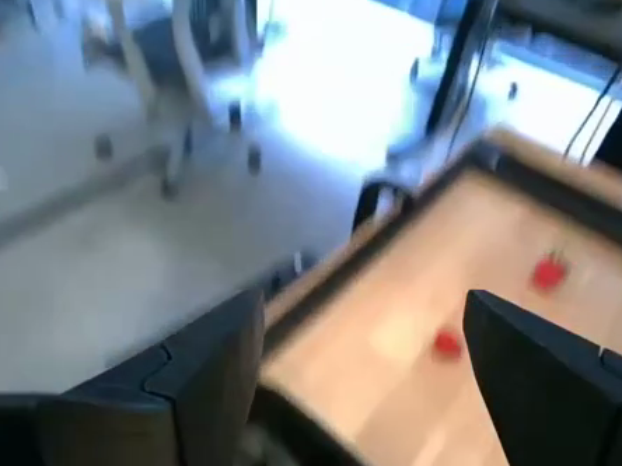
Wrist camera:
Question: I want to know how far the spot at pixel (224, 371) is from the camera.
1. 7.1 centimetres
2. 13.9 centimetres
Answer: 1. 7.1 centimetres

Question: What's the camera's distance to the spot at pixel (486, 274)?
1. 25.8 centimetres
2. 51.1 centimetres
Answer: 2. 51.1 centimetres

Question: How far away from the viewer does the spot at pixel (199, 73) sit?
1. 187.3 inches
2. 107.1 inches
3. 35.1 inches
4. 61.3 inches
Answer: 4. 61.3 inches

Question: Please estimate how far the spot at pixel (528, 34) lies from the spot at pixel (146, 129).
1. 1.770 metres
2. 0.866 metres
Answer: 1. 1.770 metres

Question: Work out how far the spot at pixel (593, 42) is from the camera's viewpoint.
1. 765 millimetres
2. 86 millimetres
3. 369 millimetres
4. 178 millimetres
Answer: 1. 765 millimetres

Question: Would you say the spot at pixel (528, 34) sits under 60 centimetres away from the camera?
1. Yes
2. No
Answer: 2. No

